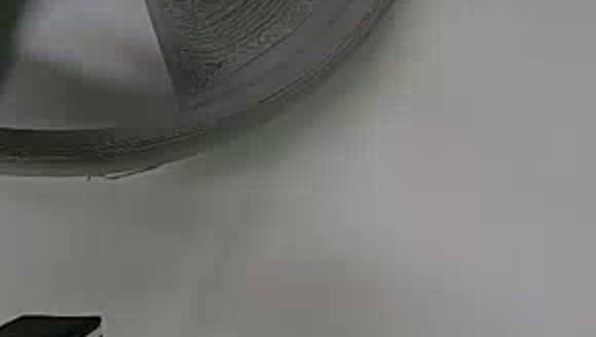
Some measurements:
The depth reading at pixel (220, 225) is 0.21 m.
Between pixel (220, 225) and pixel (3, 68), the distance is 0.11 m.
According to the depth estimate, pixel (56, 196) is 0.19 m from the camera.
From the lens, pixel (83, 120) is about 0.19 m away.
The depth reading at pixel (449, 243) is 0.24 m.
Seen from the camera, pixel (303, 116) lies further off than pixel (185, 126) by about 0.06 m.
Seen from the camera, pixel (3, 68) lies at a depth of 0.18 m.
